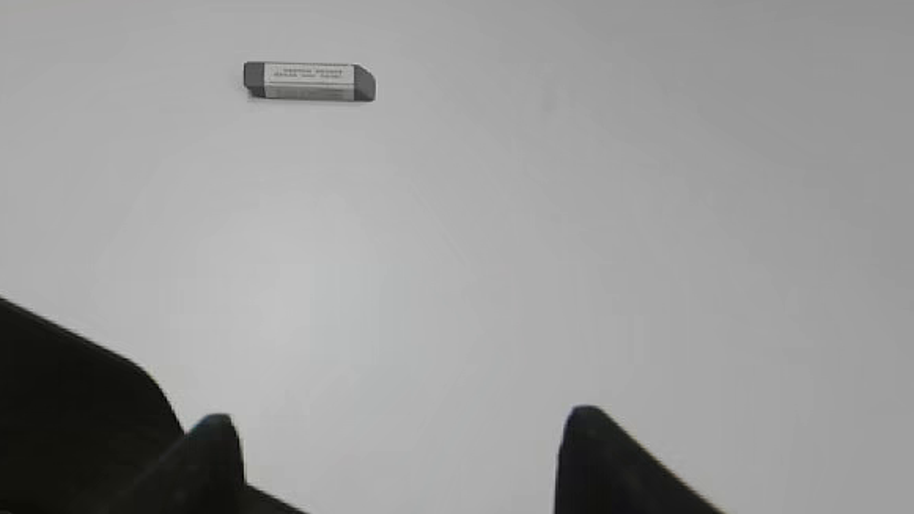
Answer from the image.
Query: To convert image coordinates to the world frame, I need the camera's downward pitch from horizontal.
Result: roughly 63°
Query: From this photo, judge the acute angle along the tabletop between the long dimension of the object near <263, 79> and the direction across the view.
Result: roughly 1°
